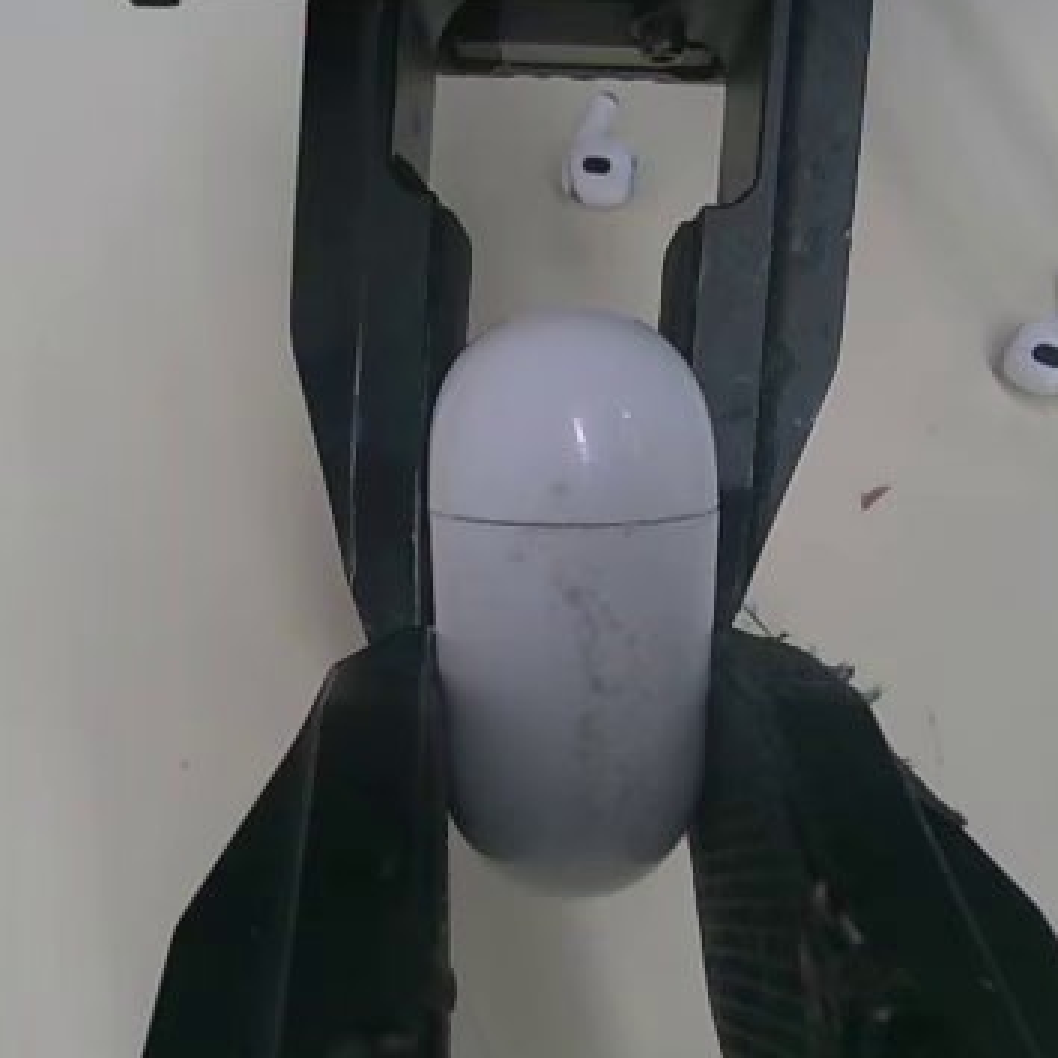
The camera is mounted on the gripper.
Prompt: How far should the jaws open to grab the white earbud case? Give it in millimeters.
Response: About 20 mm, judging by the image.

Prompt: what depth is the white earbud case at
Give it in millimeters.
Response: Close to 80 mm.

Prompt: Give me the longest visible dimension of the white earbud case. Give it in millimeters.
Response: 43 mm or so.

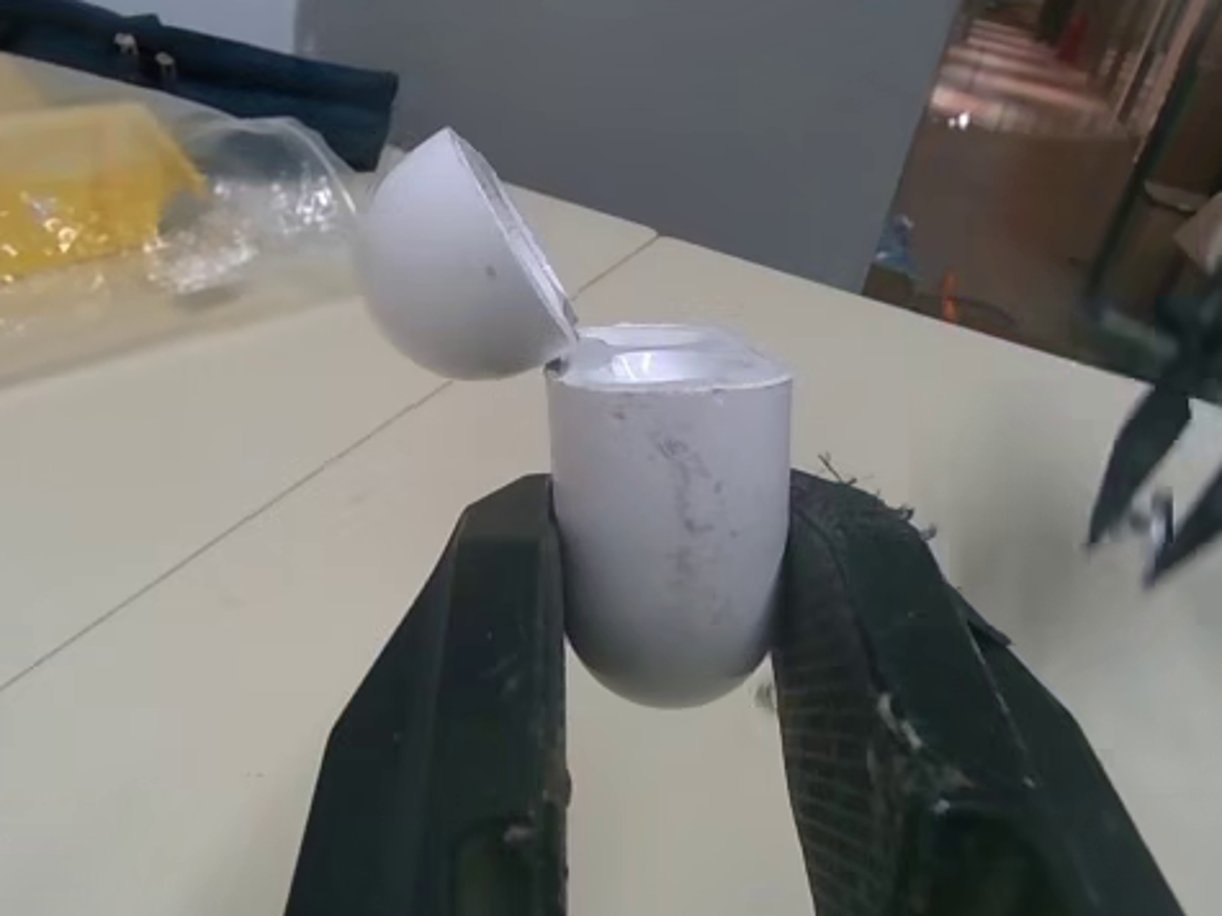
Prompt: How far should the jaws open to grab the lid? Give it in millimeters.
Response: About 16 mm, judging by the image.

Prompt: what depth is the earbud case at
Give it in millimeters.
Response: Close to 78 mm.

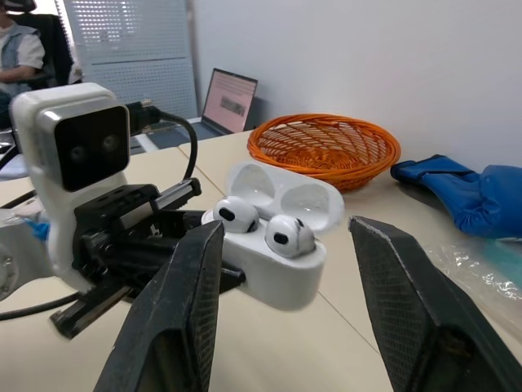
Prompt: How far should the jaws open to grab the earbuds? Give it in millimeters.
Response: About 21 mm, judging by the image.

Prompt: what depth is the earbuds at
Give it in millimeters.
Response: Close to 144 mm.

